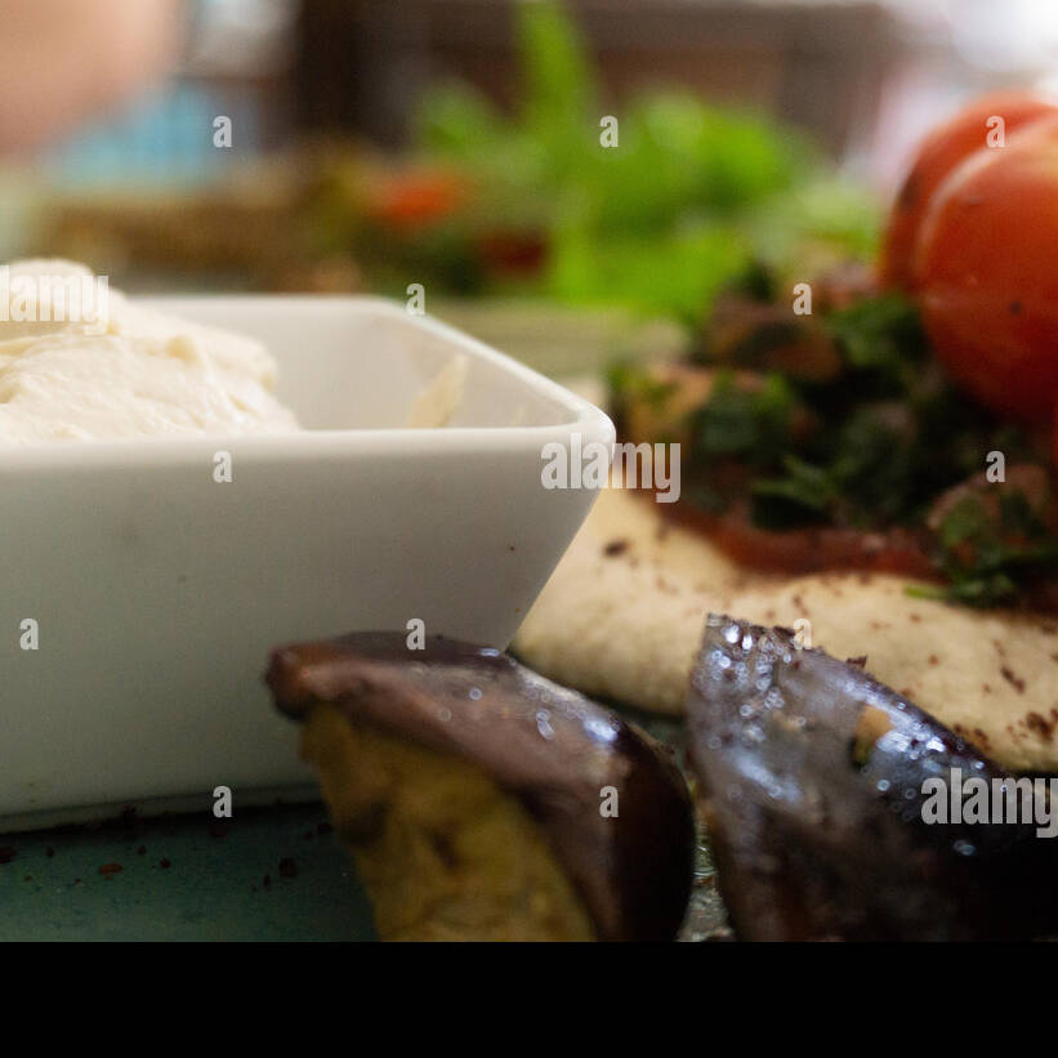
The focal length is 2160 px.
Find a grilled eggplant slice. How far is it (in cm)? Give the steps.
Location: (489, 794)
Opposite edges: (268, 673), (683, 901)
Size in pixels = √((683 - 268)² + (901 - 673)²) = 474 px
Actual size ≈ 3.6 cm
Depth = focal length · actual size / size in pixels = 2160 · 3.6 / 474 = 16.4 cm
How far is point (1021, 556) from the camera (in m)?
0.217
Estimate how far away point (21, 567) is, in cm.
17.3
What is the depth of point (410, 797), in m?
0.163
